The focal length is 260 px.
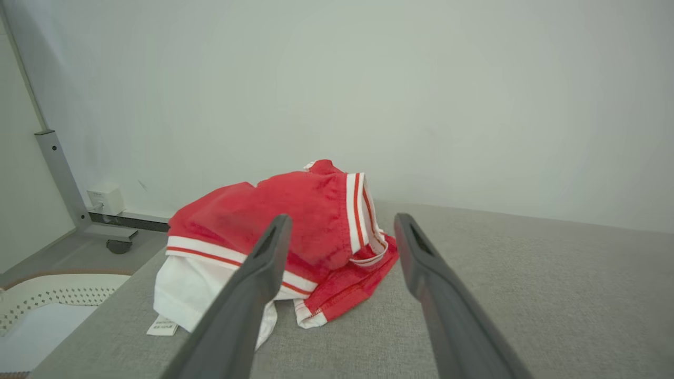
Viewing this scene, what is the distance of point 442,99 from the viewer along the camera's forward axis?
61.8 centimetres

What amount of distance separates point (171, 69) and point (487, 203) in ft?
3.06

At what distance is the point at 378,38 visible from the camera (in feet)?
1.89

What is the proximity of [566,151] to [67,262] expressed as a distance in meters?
1.45

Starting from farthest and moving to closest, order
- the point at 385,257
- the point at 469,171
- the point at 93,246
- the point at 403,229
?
the point at 93,246
the point at 469,171
the point at 385,257
the point at 403,229

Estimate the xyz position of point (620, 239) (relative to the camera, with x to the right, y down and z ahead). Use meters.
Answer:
(0.448, 0.059, 0.386)

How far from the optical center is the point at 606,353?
0.675ft

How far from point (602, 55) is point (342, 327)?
799mm

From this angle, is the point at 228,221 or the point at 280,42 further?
the point at 280,42

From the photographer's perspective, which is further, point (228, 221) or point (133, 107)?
point (133, 107)

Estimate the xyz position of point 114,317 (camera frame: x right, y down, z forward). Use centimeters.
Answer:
(-21.4, 11.0, 23.4)

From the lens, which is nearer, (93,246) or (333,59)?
(333,59)

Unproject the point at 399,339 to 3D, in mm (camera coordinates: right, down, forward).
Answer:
(51, 115, 213)

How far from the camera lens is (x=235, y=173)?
768 mm

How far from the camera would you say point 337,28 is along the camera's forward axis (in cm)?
57.8

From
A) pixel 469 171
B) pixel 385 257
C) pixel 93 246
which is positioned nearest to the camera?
pixel 385 257

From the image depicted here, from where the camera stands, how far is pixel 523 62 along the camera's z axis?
1.852ft

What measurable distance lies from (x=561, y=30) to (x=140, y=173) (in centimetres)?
118.9

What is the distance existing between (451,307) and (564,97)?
2.536ft

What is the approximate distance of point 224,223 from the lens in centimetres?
21.0

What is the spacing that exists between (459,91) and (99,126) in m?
1.03

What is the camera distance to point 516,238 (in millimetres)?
358

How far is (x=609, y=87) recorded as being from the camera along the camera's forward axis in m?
0.56
